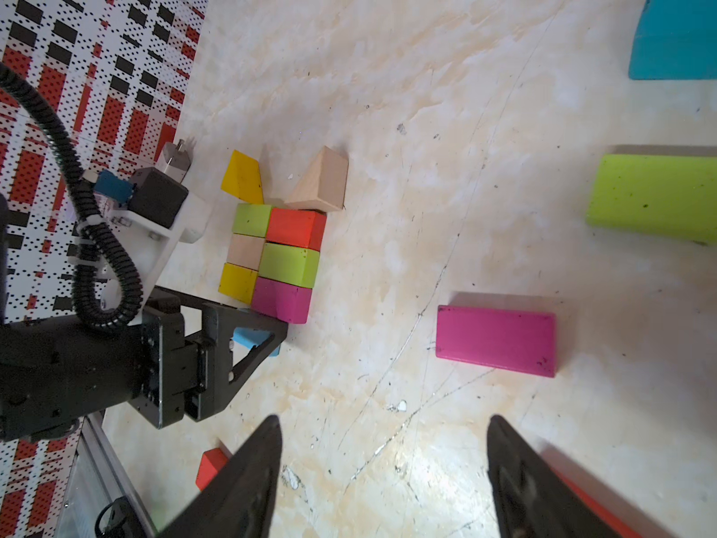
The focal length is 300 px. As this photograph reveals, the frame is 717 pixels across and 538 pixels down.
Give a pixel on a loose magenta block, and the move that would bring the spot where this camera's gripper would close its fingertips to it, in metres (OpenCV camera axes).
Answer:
(494, 341), offset (0.064, -0.014, 0.057)

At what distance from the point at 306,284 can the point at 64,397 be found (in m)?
0.15

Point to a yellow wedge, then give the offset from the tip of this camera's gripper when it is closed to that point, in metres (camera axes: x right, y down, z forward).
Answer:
[242,177], offset (-0.124, -0.136, 0.220)

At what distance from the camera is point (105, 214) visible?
7.61 inches

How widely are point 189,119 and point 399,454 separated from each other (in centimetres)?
52.1

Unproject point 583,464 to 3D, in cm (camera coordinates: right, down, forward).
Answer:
(10.6, 8.5, 13.5)

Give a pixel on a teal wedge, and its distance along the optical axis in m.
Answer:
[695, 39], 0.112 m

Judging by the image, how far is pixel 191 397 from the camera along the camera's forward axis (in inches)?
8.08

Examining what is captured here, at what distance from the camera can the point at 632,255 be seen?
5.27 inches

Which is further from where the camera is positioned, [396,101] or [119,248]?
[396,101]

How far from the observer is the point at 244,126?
373mm

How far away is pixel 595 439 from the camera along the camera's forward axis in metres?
0.13

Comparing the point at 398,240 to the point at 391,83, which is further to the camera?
the point at 391,83

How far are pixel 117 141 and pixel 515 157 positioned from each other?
611mm

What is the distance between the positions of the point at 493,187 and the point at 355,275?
0.373 ft

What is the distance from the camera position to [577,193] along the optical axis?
151 millimetres

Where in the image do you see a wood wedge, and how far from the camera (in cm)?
(321, 181), 23.4 cm

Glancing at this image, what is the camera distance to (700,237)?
11.5 centimetres

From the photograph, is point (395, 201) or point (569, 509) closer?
point (569, 509)

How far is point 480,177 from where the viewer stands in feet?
0.61

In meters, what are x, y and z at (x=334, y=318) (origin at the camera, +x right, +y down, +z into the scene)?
(-0.018, 0.037, 0.242)
